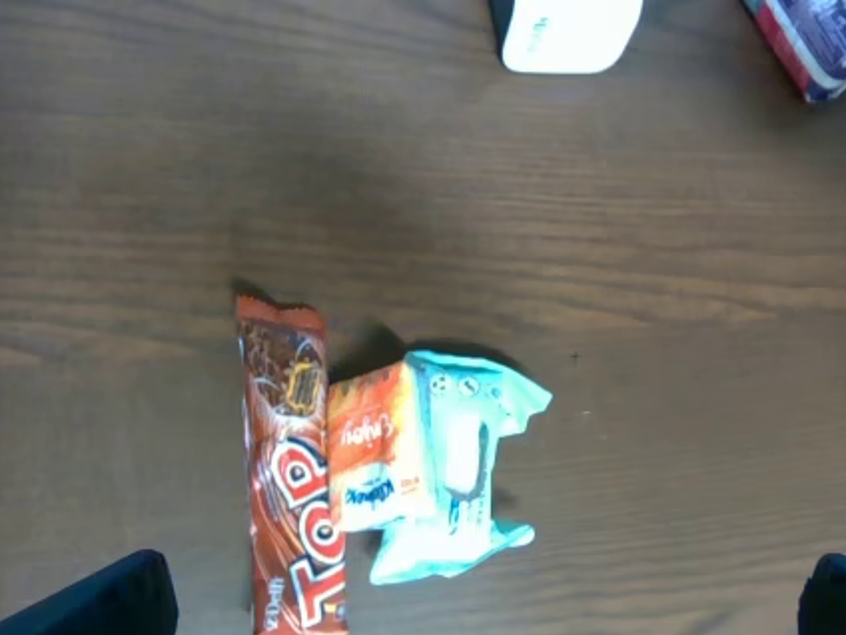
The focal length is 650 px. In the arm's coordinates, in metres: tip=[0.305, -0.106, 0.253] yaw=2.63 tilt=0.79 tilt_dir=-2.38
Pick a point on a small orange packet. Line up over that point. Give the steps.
Small orange packet: at (374, 420)
Spot straight below the gripper: (340, 565)
Offset right in the image ≈ 0.008 m
Offset up in the image ≈ 0.067 m
Image right, in the arm's axes = (cos(yaw), sin(yaw)) = (cos(2.63), sin(2.63)) = (-0.872, 0.490)
Image up, in the arm's axes = (-sin(yaw), cos(yaw)) = (-0.490, -0.872)
Move = offset right · image right + offset up · image up = 0.008 · (-0.872, 0.490) + 0.067 · (-0.490, -0.872) = (-0.040, -0.055) m
Goal = tip + move = (0.305, -0.106) + (-0.040, -0.055) = (0.265, -0.161) m
Distance to move = √((-0.040)² + (-0.055)²) = 0.068 m
Lined up before the move (within 0.02 m)? 0.068 ≥ 0.02, so no
